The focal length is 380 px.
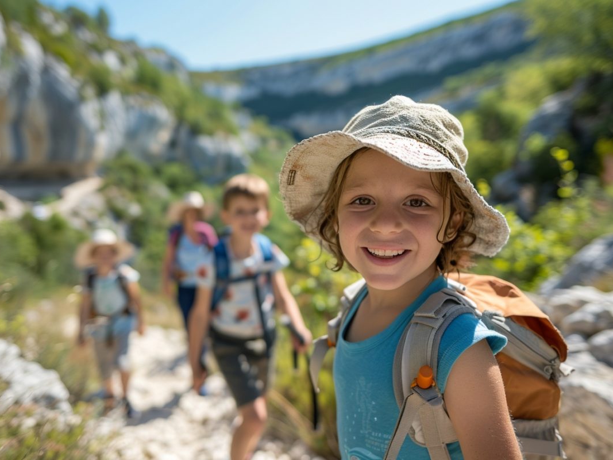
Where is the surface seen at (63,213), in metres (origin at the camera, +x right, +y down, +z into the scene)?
(-16.22, -1.13, 24.95)

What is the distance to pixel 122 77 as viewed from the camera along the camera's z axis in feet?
125

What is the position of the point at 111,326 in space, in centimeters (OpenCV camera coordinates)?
(-152, 75, 292)

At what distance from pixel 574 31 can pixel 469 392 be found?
15988 millimetres

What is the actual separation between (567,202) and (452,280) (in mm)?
5419

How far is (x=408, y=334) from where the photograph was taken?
2.53ft

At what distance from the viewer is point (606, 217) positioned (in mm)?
3860

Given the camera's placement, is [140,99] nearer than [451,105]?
Yes

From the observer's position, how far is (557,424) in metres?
0.92

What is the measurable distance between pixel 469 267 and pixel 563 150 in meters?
3.25

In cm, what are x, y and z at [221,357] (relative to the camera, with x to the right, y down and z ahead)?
(-46, 69, 203)

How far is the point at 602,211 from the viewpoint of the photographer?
13.7ft

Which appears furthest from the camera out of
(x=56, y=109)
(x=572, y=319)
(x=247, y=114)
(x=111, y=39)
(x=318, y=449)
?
(x=247, y=114)

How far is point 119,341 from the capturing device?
9.72ft

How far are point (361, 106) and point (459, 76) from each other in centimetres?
1922

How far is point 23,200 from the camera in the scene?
24.4 metres

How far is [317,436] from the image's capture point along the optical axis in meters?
2.25

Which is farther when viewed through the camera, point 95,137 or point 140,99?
point 140,99

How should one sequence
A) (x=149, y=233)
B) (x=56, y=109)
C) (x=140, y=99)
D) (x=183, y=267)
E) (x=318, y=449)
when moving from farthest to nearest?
(x=140, y=99) → (x=149, y=233) → (x=56, y=109) → (x=183, y=267) → (x=318, y=449)

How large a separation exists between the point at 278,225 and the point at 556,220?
79.7 ft

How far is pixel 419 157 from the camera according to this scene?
0.76 m

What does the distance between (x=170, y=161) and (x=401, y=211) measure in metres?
46.2

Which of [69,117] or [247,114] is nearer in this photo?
[69,117]
